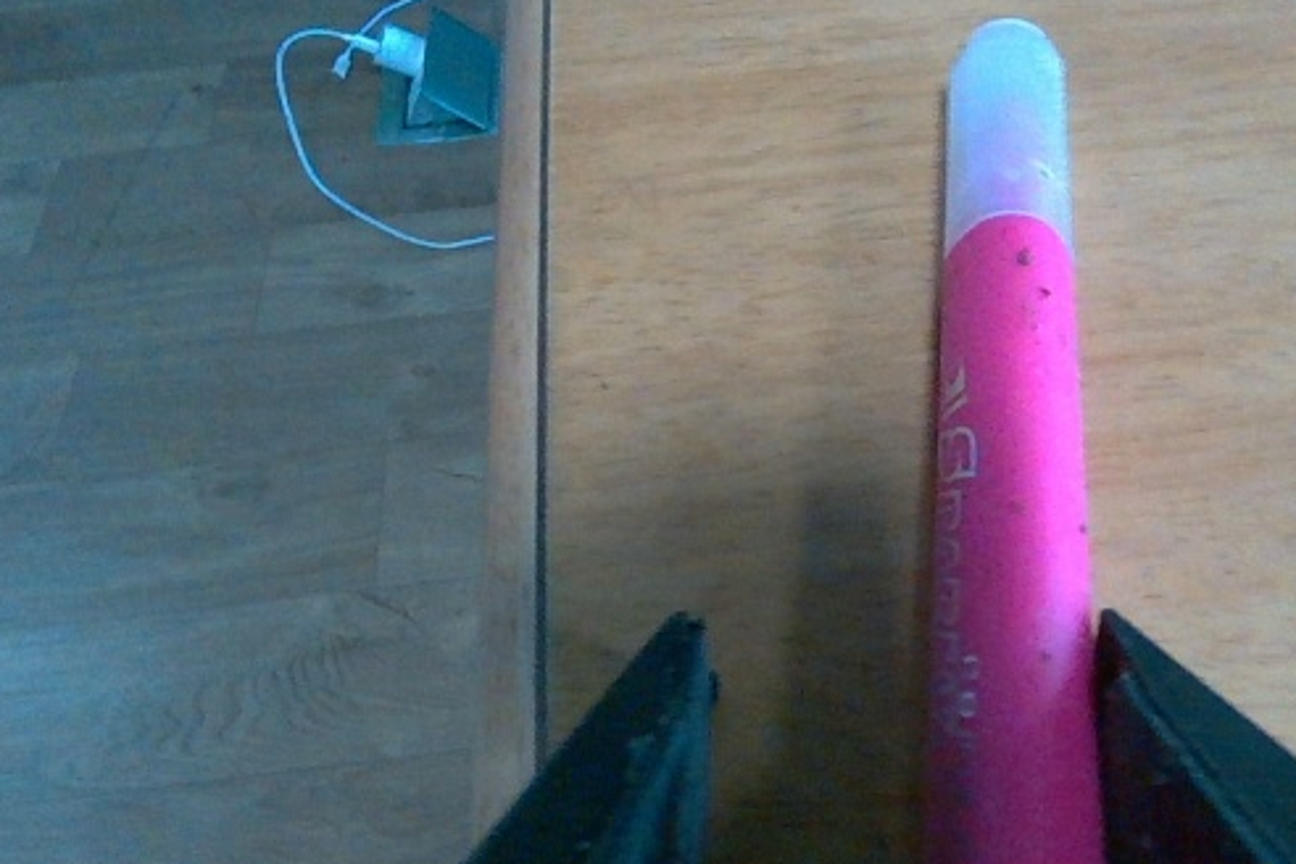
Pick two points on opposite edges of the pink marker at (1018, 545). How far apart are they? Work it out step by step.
Actual size ≈ 1.6 cm
Edge pixels: (931, 545), (1089, 545)
Size in the image = 1089 - 931 = 158 px
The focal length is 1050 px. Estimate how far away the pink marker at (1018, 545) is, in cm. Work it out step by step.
Depth = focal length · actual size / size in the image = 1050 · 1.6 / 158 = 10.6 cm
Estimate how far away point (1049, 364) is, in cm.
11.4
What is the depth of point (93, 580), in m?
0.694
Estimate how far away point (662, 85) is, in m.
0.159
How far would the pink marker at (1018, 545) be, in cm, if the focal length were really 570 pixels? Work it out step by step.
Depth = focal length · actual size / size in the image = 570 · 1.6 / 158 = 5.8 cm
